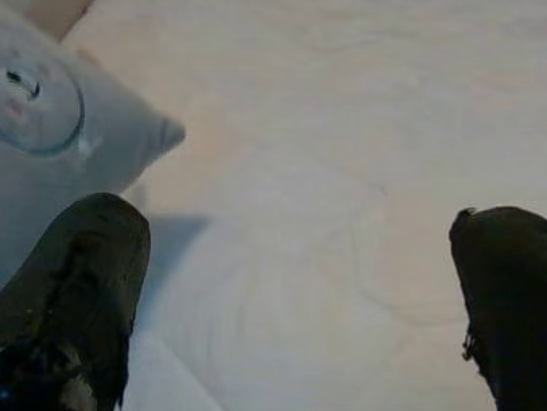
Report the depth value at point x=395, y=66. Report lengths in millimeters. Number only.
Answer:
599
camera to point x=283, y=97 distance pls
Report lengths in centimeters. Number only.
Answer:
58.3
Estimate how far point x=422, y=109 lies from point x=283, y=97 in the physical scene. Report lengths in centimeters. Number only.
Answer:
14.6
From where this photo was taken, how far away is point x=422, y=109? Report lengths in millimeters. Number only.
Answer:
519
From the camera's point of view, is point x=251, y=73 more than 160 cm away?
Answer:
No.
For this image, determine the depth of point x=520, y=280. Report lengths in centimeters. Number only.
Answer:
8.1
